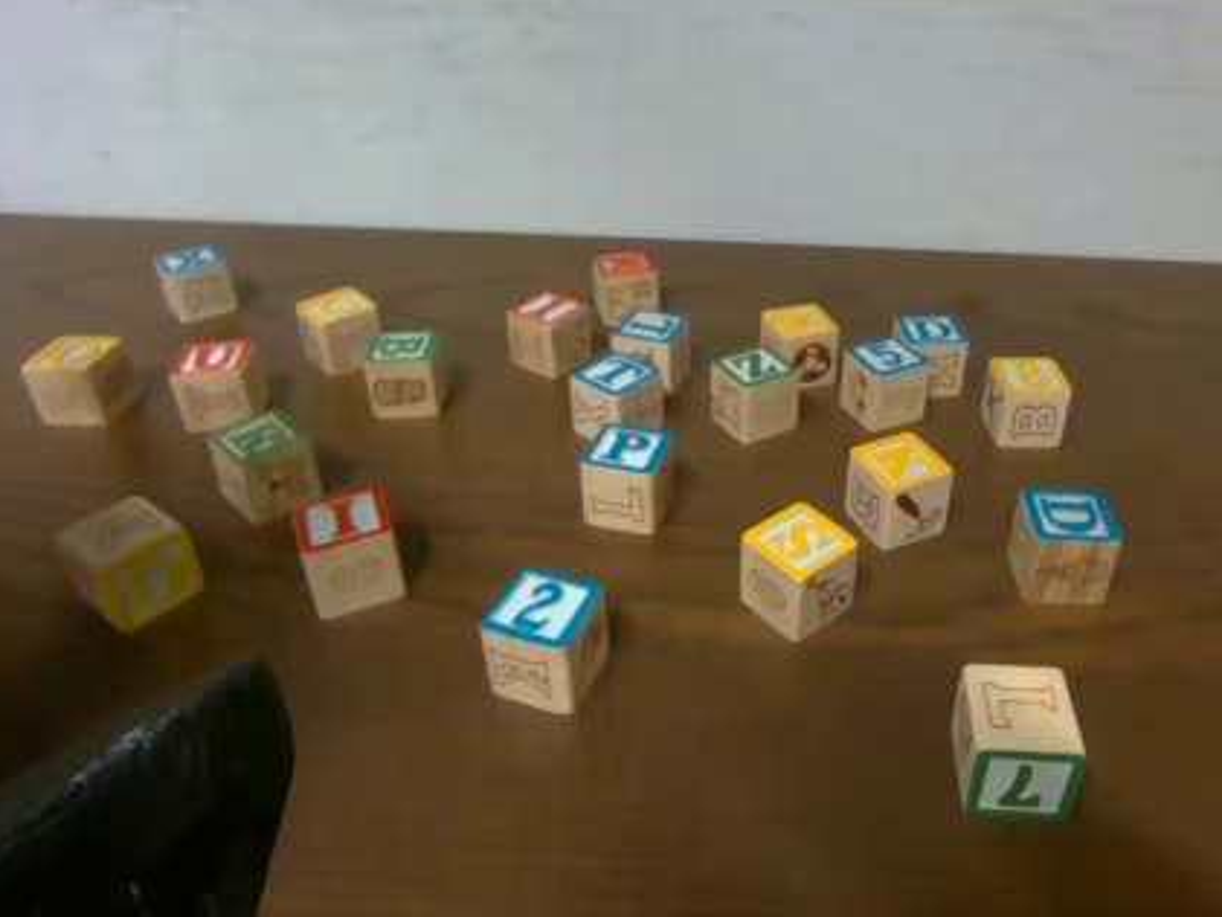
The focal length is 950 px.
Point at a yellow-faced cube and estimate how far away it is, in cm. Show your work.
Position in the image: (132, 558)
Edges: (104, 508), (158, 614)
Size in the image = sqrt((158 - 104)^2 + (614 - 508)^2) = 119 px
Actual size: about 4.1 cm
Depth = focal length * actual size / size in the image = 950 * 4.1 / 119 = 32.7 cm
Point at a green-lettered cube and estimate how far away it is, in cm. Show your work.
Position in the image: (1014, 715)
Edges: (1018, 668), (1018, 819)
Size in the image = 819 - 668 = 151 px
Actual size: about 4.1 cm
Depth = focal length * actual size / size in the image = 950 * 4.1 / 151 = 25.8 cm
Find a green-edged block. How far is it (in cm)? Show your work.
Position in the image: (1028, 784)
Edges: (970, 786), (1078, 786)
Size in the image = 1078 - 970 = 108 px
Actual size: about 2.9 cm
Depth = focal length * actual size / size in the image = 950 * 2.9 / 108 = 25.5 cm
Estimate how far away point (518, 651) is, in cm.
28.2
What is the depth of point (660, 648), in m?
0.316
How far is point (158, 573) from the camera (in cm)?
31.8
